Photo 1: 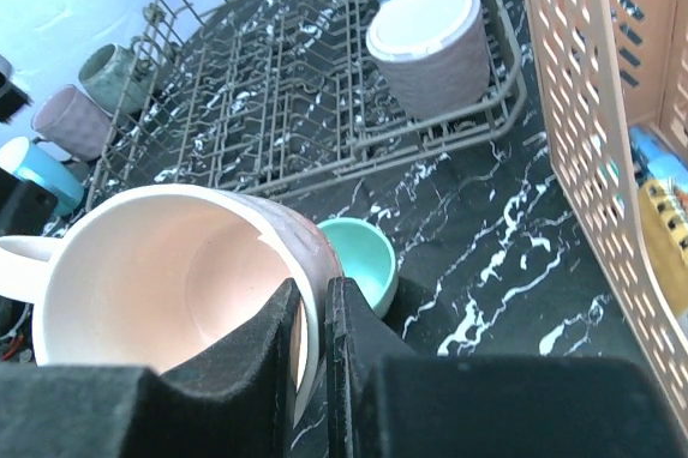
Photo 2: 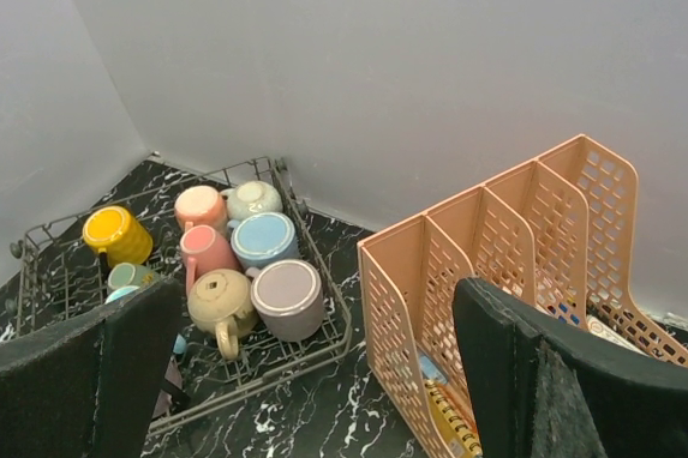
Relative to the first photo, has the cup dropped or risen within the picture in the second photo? dropped
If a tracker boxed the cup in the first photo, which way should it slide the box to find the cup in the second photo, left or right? right
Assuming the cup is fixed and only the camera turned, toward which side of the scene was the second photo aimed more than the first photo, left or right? left
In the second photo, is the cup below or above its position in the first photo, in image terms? below
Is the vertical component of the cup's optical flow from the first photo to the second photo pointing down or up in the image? down
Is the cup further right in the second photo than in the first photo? yes
